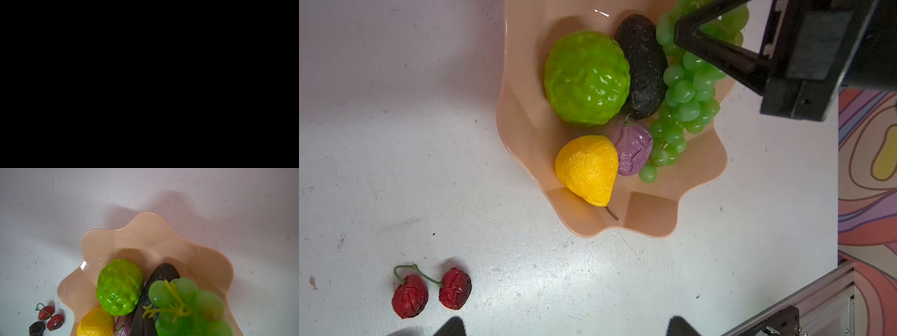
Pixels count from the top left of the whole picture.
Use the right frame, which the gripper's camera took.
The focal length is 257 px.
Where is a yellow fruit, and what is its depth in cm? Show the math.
Position in the image: (587, 169)
Edges: (555, 158), (616, 176)
Size in pixels = sqrt((616 - 555)^2 + (176 - 158)^2) = 64 px
True size: about 5.4 cm
Depth = focal length * true size / size in pixels = 257 * 5.4 / 64 = 21.7 cm
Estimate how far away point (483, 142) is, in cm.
24.6
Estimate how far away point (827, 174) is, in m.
0.472
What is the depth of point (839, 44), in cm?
11.2
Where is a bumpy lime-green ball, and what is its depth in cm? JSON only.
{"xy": [587, 77], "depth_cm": 20.2}
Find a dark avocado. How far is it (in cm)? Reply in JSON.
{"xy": [642, 66], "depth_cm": 23.7}
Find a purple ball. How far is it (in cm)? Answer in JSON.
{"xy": [633, 151], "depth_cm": 23.7}
